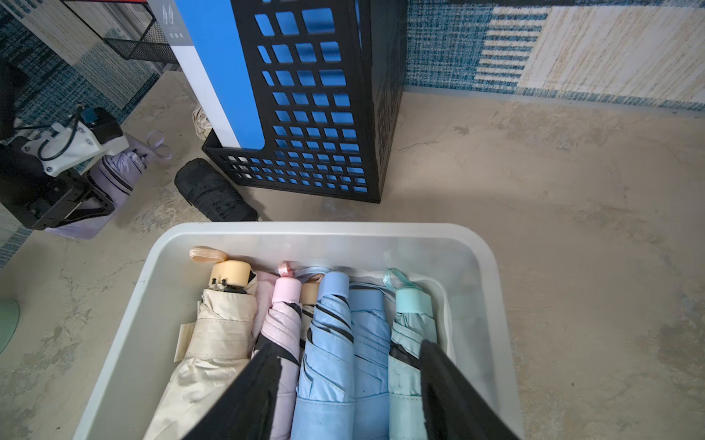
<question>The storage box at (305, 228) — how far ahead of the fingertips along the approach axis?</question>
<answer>0.124 meters.</answer>
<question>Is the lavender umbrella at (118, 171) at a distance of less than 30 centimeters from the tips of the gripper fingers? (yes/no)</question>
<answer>No.</answer>
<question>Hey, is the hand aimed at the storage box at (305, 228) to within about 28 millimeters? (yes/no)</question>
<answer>No.</answer>
